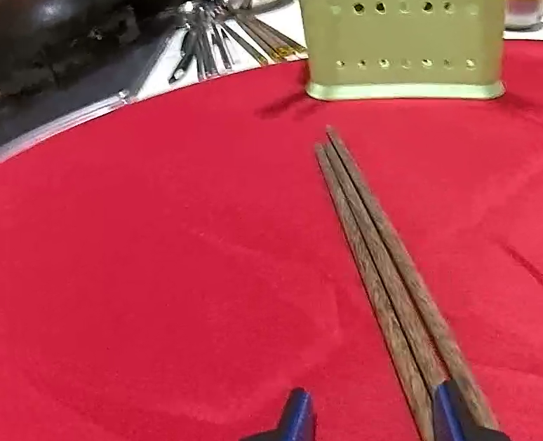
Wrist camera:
> Based on this photo, what's the distance between the surface at (338, 159) and the surface at (181, 324)? [millimetres]
approx. 120 mm
> The surface at (480, 275) is how far from the camera? [millimetres]
approx. 155 mm
> Which one is closer up, the surface at (410, 437) or the surface at (181, 324)?
the surface at (410, 437)
